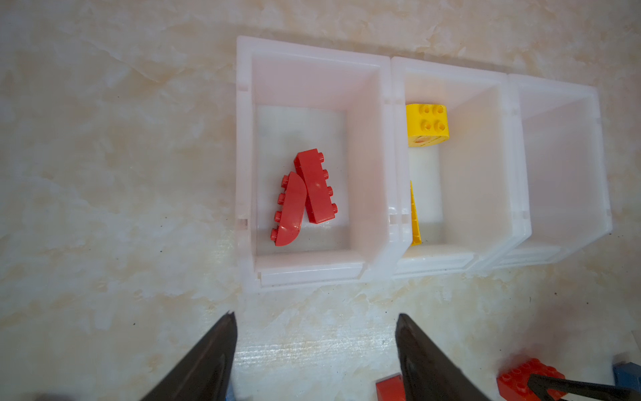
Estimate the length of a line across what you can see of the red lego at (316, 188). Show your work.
True size: about 6.3 cm
Opposite edges: (306, 151), (325, 220)
Size in pixels = sqrt((325 - 306)^2 + (220 - 151)^2) = 72 px
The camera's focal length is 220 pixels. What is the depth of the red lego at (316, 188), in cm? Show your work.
Depth = focal length * true size / size in pixels = 220 * 6.3 / 72 = 19.2 cm
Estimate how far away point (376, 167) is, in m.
0.19
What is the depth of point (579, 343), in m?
0.31
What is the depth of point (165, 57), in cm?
22.0
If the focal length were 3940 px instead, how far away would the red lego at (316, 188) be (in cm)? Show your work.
Depth = focal length * true size / size in pixels = 3940 * 6.3 / 72 = 344.8 cm
